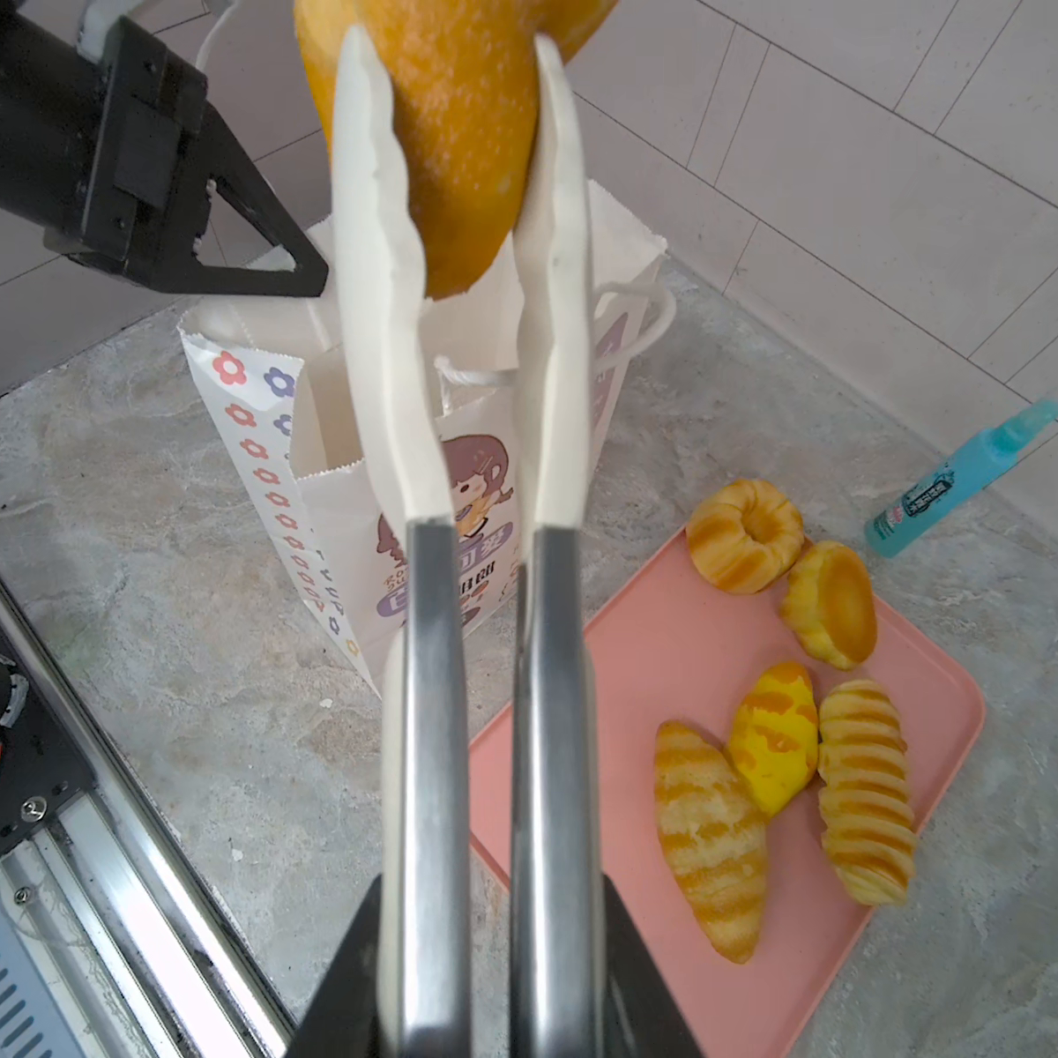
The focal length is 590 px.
Let's figure out how wide the oval bun is. (Unit: centimeters)
=> Approx. 6.4 cm.
how wide would u say the cup-shaped tart is
(Unit: centimeters)
=> Approx. 7.3 cm.
Quick one: depth of the oval bun in centimeters?
=> Approx. 42.7 cm.
